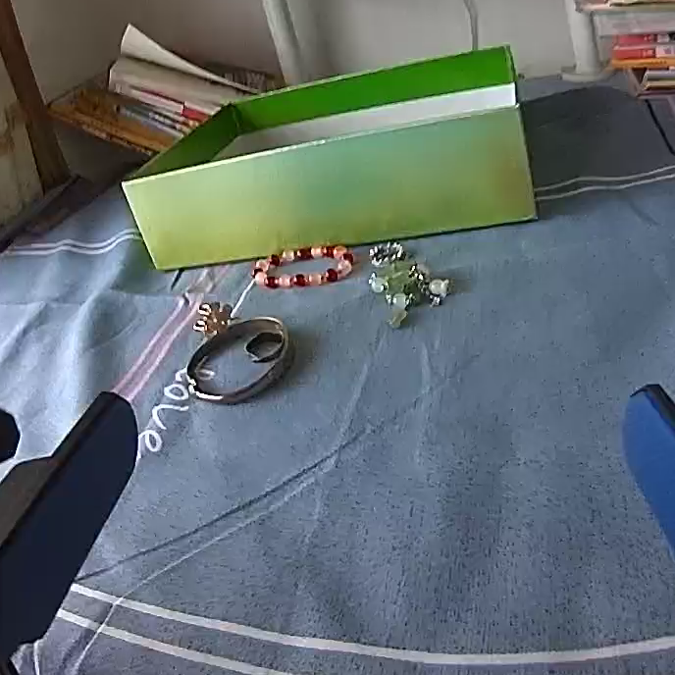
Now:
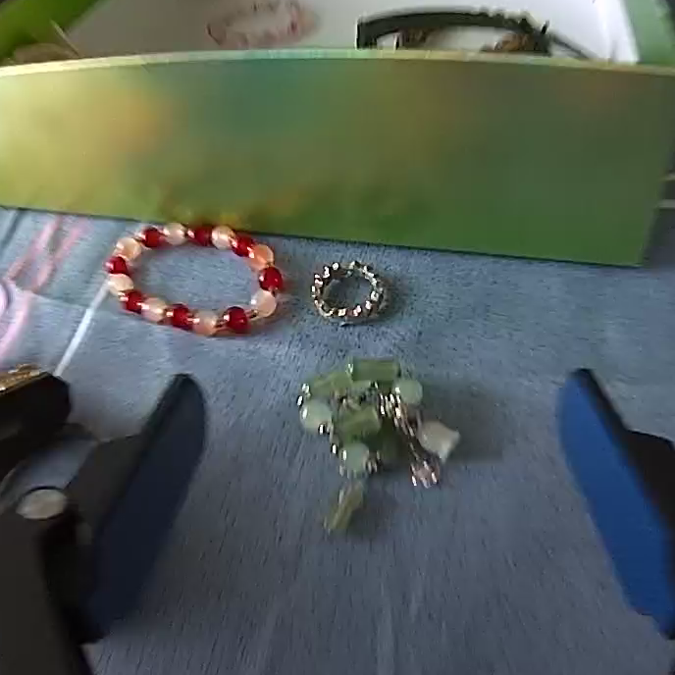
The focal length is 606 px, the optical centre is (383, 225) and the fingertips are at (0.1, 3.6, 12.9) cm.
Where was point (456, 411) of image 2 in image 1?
[446, 278]
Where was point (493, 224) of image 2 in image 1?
[455, 209]
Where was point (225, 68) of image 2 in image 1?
[301, 152]
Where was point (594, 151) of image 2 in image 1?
[490, 156]
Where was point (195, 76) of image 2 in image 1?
[286, 160]
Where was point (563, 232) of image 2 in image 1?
[490, 207]
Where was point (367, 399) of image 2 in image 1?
[403, 275]
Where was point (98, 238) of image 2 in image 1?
[240, 268]
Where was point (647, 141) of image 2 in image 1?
[514, 146]
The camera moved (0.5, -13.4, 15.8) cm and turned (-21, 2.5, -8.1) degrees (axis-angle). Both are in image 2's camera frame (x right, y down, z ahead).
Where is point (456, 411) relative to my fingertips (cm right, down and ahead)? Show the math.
Match in image 1: (446, 278)
Lens distortion: small
With the camera's turn undone = (446, 278) rotated by (21, -2.5, 8.1) degrees = (429, 59)
Disparity in y = 59 − 411 = -352 px
Pixels from centre = 59 − 225 = -166 px
Depth = (focal length × move down − pixels from centre × move ahead) / disparity = (606 × (-13.4) − (-166) × 15.8) / (-352) = (-8120.4 − (-2622.8)) / (-352) = -5497.6 / (-352) = 15.6 cm
Right of the camera ≈ 2.0 cm
Down from the camera ≈ 5.0 cm
From the fingertips = (right, down, depth) − fingertips = (2.0, 5.0, 15.6) − (0.1, 3.6, 12.9) = (1.9, 1.4, 2.7) cm
Would closing now pinch that exact spot? no
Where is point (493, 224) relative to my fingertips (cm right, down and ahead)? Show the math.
Match in image 1: (455, 209)
Lens distortion: small
With the camera's turn undone = (455, 209) rotated by (21, -2.5, 8.1) degrees = (451, -15)
Disparity in y = -15 − 224 = -239 px
Pixels from centre = -15 − 225 = -240 px
Depth = (focal length × move down − pixels from centre × move ahead) / disparity = (606 × (-13.4) − (-240) × 15.8) / (-239) = (-8120.4 − (-3792)) / (-239) = -4328.4 / (-239) = 18.1 cm
Right of the camera = (x − centre x) × depth / focal length = (493 − 383) × 18.1 / 606 = 3.3 cm
Down from the camera = (y − centre y) × depth / focal length = (224 − 225) × 18.1 / 606 = 0.0 cm
From the fingertips = (right, down, depth) − fingertips = (3.3, 0.0, 18.1) − (0.1, 3.6, 12.9) = (3.2, -3.6, 5.2) cm
Would closing now pinch that exact spot? no
